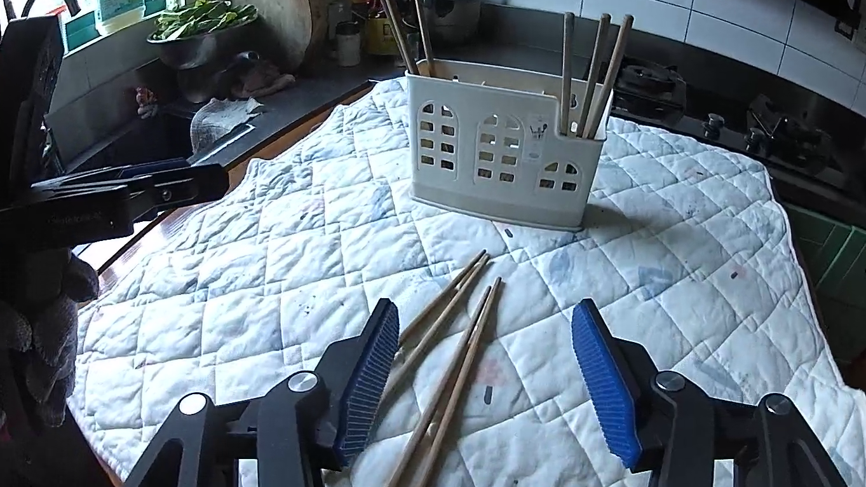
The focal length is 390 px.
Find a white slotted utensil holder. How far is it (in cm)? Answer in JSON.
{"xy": [488, 153], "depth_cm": 36.8}
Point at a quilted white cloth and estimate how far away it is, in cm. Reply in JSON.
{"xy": [682, 253], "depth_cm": 38.1}
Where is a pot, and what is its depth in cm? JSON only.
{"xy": [450, 1], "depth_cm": 92.9}
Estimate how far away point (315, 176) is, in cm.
45.6
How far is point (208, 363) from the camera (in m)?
0.238
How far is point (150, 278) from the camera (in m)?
0.288
